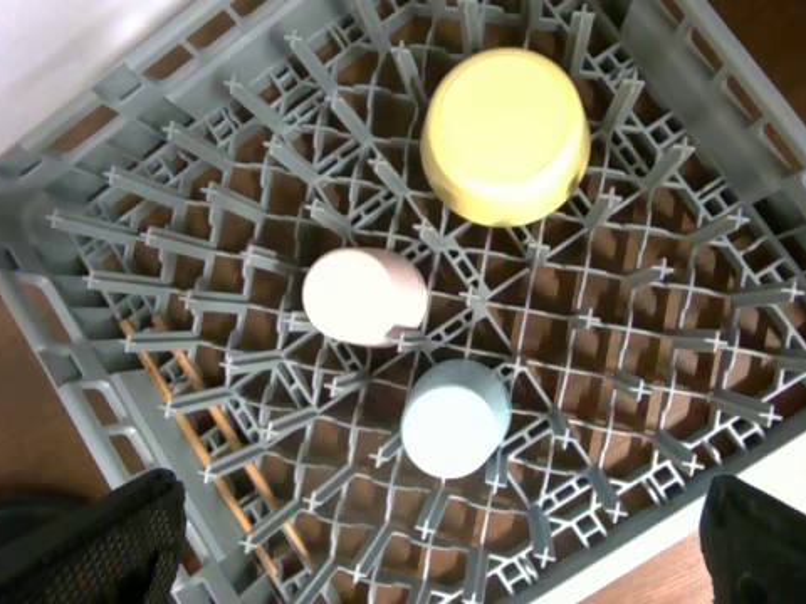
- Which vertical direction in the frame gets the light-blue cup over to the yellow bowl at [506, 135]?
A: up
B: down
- A
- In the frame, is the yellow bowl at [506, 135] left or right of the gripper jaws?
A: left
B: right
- B
